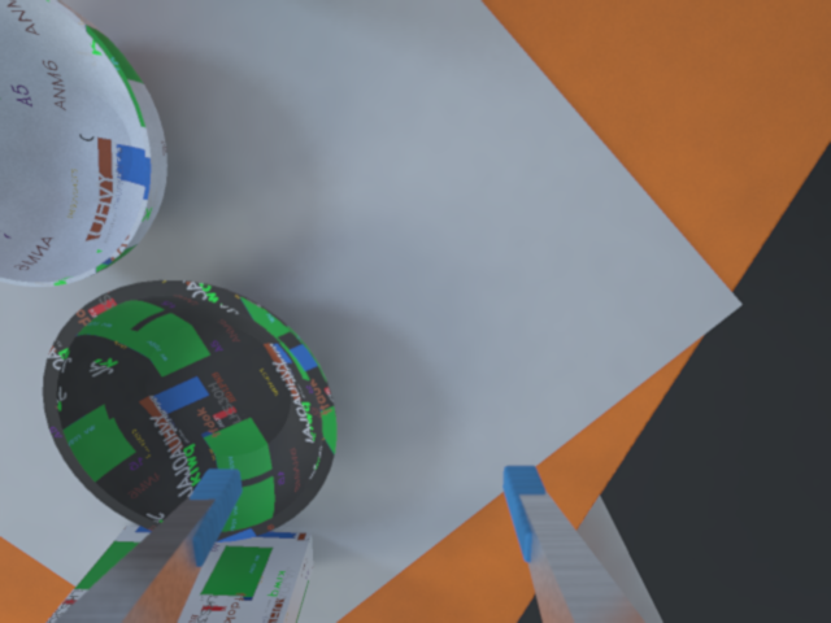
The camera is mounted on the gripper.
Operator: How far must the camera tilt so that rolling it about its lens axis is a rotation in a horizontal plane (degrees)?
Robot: around 18°
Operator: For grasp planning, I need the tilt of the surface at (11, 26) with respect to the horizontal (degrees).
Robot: around 47°
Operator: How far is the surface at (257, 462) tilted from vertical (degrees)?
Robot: around 49°
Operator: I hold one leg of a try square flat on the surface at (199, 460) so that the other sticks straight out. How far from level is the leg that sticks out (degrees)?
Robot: around 50°
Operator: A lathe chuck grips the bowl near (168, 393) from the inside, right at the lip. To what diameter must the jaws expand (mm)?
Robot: around 91 mm
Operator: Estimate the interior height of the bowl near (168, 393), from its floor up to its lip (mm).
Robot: around 23 mm
